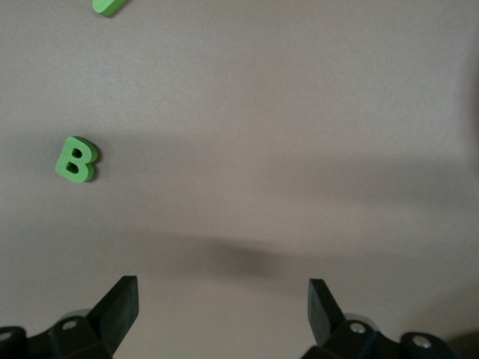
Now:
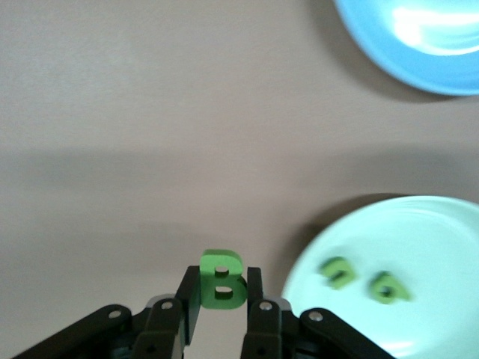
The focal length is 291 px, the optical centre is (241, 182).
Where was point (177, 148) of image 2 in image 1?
[290, 257]
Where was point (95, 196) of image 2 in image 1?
[195, 290]
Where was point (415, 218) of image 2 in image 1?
out of view
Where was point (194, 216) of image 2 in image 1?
[294, 323]
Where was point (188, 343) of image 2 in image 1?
on the gripper
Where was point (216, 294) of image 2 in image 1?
moved
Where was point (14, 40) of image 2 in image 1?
[144, 136]
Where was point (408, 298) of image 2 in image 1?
out of view
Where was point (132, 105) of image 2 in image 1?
[251, 211]
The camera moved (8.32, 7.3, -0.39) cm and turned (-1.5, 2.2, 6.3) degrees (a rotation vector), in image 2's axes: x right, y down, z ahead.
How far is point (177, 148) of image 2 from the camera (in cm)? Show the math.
In image 1: (290, 257)
Lens distortion: small
With the camera's turn undone = (290, 257) rotated by (1.5, -2.2, -6.3) degrees = (286, 243)
Disparity in x = 286 − 177 = 109 px
Pixels from centre = 286 − 241 = 45 px
Depth = (focal length × move right − pixels from centre × move ahead) ÷ disparity = (291 × 8.32 − 45 × (-0.39)) ÷ 109 = (2421.12 − (-17.55)) ÷ 109 = 2438.67 ÷ 109 = 22.4 cm
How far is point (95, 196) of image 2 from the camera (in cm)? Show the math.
In image 1: (195, 290)
Lens distortion: small
With the camera's turn undone = (195, 290) rotated by (1.5, -2.2, -6.3) degrees = (196, 287)
Disparity in x = 196 − 95 = 101 px
Pixels from centre = 196 − 241 = -45 px
Depth = (focal length × move right − pixels from centre × move ahead) ÷ disparity = (291 × 8.32 − (-45) × (-0.39)) ÷ 101 = (2421.12 − 17.55) ÷ 101 = 2403.57 ÷ 101 = 23.8 cm
